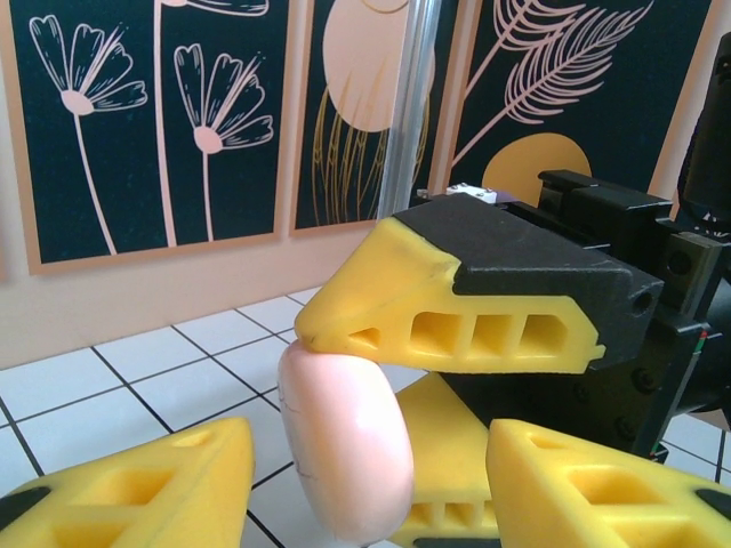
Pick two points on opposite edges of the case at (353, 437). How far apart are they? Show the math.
Physical size ≈ 2.7 cm
Endpoints: (292, 454), (405, 423)
Apparent size = √((405 - 292)² + (454 - 423)²) = 117 px
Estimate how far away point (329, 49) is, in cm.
67.3
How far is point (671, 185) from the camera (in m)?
0.607
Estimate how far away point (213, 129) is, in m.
0.573
